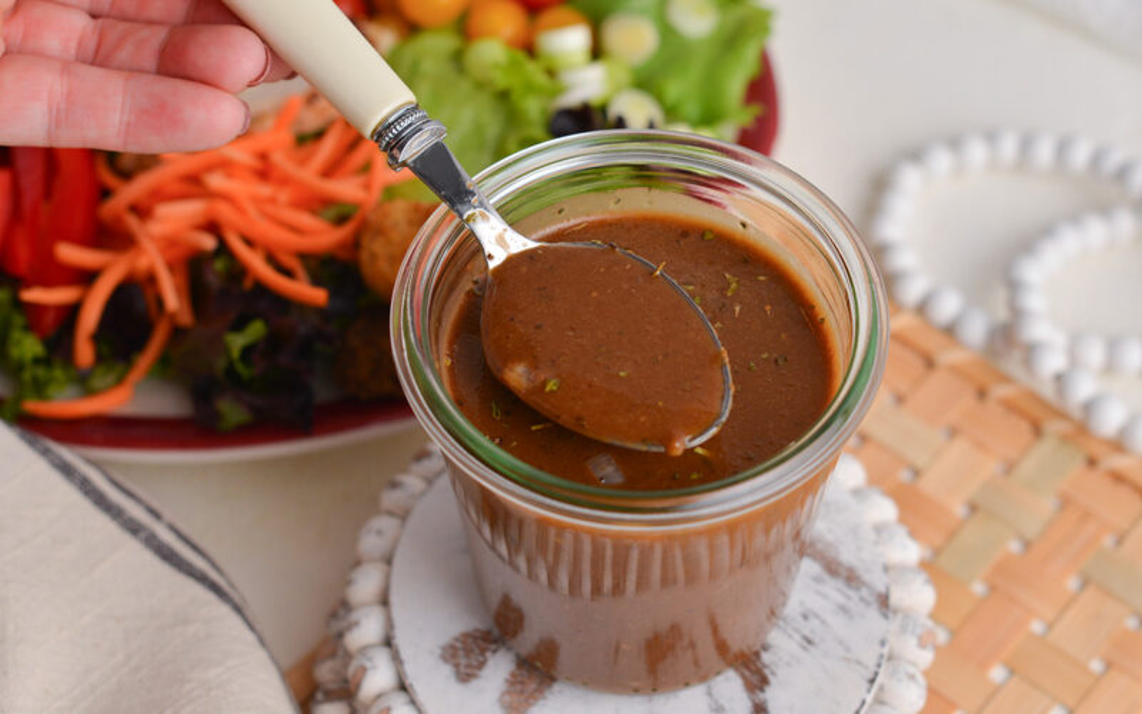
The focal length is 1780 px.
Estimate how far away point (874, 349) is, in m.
0.332
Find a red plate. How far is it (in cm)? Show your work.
Pixel: (329, 414)
Endpoints: (100, 454), (774, 134)
Size in pixels = √((774 − 100)² + (454 − 134)²) = 746 px
Real size ≈ 19.8 cm
Distance from the camera = focal length × real size / size in pixels = 1780 × 19.8 / 746 = 47.2 cm
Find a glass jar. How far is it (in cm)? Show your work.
Pixel: (640, 543)
Endpoints: (618, 689), (670, 136)
Size in pixels = √((670 − 618)² + (689 − 136)²) = 555 px
Real size ≈ 10.9 cm
Distance from the camera = focal length × real size / size in pixels = 1780 × 10.9 / 555 = 35.0 cm
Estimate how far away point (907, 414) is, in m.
0.456
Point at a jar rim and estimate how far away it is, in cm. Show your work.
Pixel: (674, 499)
Endpoints: (396, 349), (884, 319)
Size in pixels = √((884 − 396)² + (349 − 319)²) = 489 px
Real size ≈ 9.1 cm
Distance from the camera = focal length × real size / size in pixels = 1780 × 9.1 / 489 = 33.1 cm
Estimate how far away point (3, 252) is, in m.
0.514
